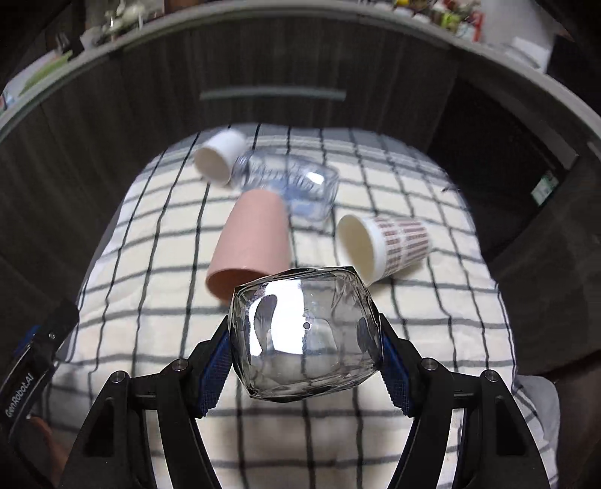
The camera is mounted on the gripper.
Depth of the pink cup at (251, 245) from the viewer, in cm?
18.0 centimetres
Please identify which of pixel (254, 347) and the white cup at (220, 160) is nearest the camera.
Pixel (254, 347)
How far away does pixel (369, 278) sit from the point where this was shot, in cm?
20.8 centimetres
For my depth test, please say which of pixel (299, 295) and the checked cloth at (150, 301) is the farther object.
The checked cloth at (150, 301)
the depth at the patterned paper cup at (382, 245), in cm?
19.4 centimetres
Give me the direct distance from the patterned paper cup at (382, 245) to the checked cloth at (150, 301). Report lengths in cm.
24.7 centimetres
